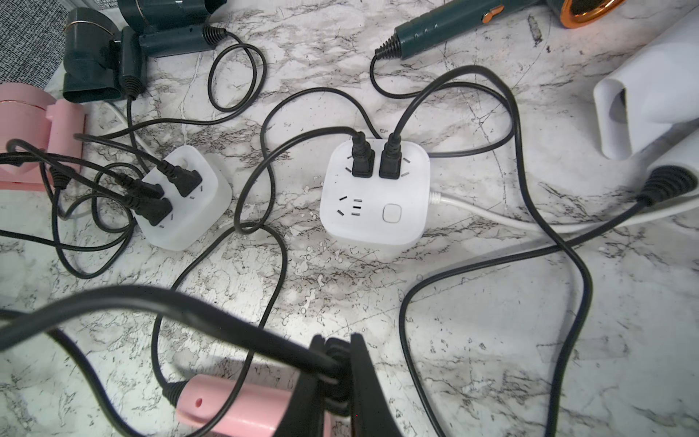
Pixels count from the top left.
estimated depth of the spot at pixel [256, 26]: 40 cm
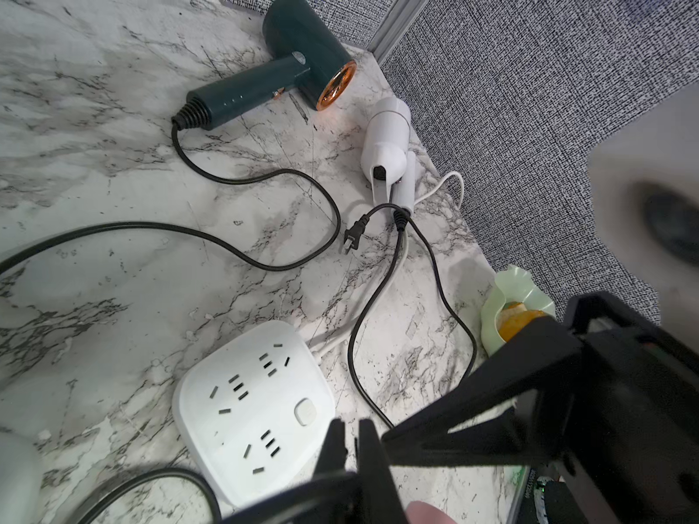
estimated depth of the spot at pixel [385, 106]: 42 cm
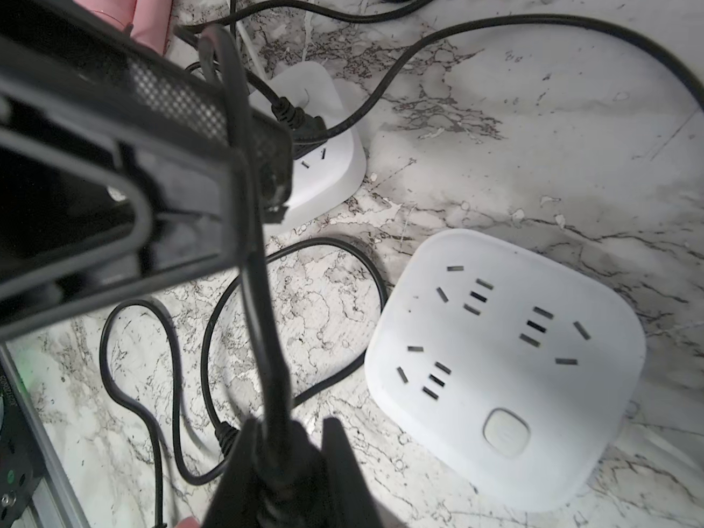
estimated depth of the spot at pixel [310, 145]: 22 cm
